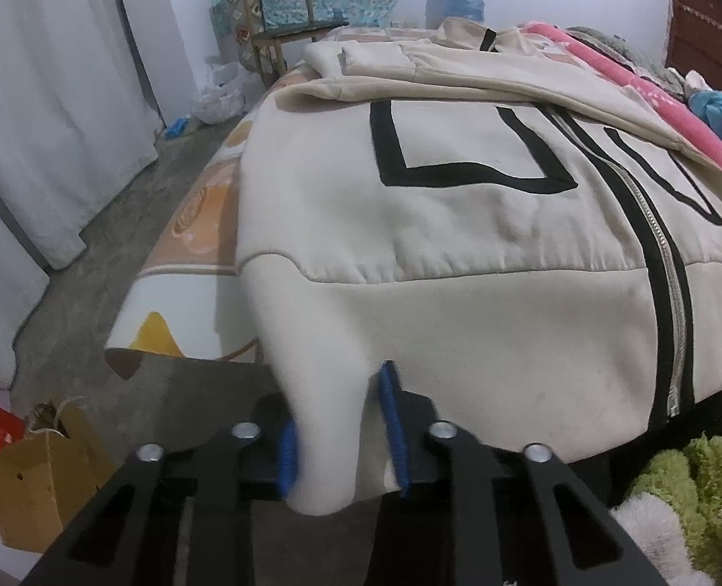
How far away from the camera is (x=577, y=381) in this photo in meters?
0.100

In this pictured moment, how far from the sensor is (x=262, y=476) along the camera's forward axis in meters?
0.060

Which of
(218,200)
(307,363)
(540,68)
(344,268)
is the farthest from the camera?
(540,68)

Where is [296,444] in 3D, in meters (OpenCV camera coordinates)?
(-0.017, 0.042, 0.080)

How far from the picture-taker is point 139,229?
0.946 metres

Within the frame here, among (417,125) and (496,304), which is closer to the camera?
(496,304)

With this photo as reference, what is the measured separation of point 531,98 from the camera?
0.236 m

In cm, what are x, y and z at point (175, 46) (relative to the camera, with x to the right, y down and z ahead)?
(-96.2, -131.9, 108.4)

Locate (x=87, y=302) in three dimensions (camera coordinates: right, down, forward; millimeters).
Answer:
(-909, 30, 775)

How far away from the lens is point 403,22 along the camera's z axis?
1.515 m

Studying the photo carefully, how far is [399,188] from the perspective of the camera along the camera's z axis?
156 millimetres

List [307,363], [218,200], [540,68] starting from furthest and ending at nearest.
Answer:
[540,68] > [218,200] > [307,363]

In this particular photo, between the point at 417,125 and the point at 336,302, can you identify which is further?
the point at 417,125

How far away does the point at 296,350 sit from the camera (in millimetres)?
100

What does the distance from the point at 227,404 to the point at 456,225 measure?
0.618m

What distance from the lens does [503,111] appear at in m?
0.217

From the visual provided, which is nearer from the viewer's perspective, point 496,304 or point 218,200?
point 496,304

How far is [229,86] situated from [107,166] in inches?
30.54

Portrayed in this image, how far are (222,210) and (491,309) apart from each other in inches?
5.87

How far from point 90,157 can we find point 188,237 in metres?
1.398

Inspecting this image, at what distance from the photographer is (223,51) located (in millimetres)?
1471

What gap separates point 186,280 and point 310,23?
187.6cm
